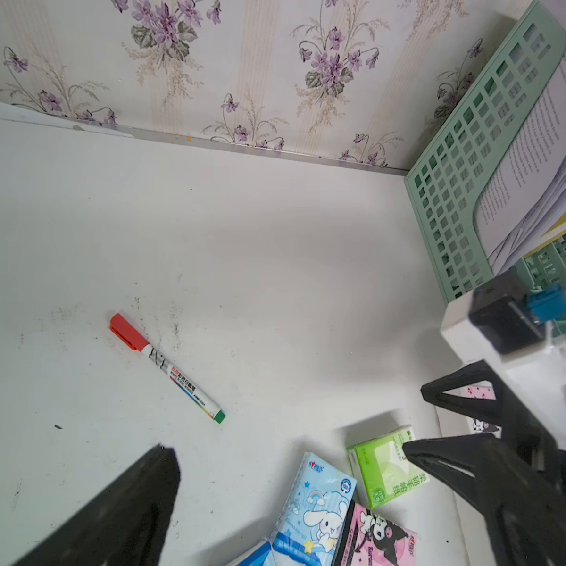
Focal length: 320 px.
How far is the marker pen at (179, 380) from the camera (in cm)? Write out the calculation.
Real span: about 14.2 cm
Opposite edges: (112, 318), (222, 421)
Apparent span = sqrt((222 - 112)^2 + (421 - 318)^2) = 151 px
Depth = focal length * real span / apparent span = 320 * 14.2 / 151 = 30.1 cm
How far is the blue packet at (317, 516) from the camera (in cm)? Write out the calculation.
Real span: about 5.7 cm
Opposite edges: (285, 506), (343, 525)
Apparent span = sqrt((343 - 285)^2 + (525 - 506)^2) = 61 px
Depth = focal length * real span / apparent span = 320 * 5.7 / 61 = 29.9 cm
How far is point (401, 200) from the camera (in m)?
0.560
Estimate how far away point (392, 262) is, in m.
0.485
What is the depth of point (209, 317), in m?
0.351
